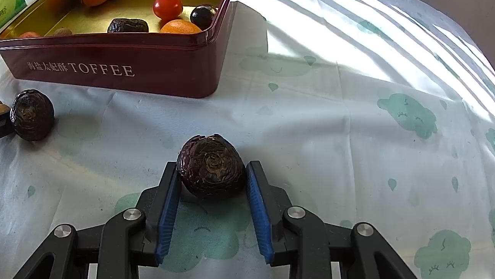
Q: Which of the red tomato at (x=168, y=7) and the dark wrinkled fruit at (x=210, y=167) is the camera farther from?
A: the red tomato
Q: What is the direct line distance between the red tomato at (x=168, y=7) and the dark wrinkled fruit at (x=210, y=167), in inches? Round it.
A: about 7 inches
